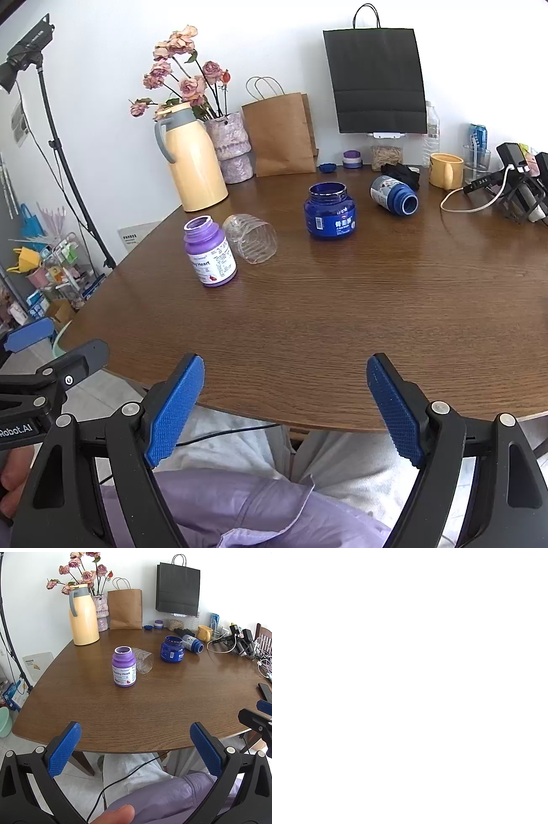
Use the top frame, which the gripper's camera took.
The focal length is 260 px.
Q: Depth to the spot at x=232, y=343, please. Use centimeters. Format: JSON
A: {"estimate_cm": 30.2}
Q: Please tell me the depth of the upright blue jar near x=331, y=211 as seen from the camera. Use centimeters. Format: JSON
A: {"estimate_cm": 39.3}
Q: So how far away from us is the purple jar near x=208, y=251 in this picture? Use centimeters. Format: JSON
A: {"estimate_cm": 35.7}
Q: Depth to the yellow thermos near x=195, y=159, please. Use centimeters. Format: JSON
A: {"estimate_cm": 61.8}
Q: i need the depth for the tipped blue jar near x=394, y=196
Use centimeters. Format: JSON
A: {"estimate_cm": 42.4}
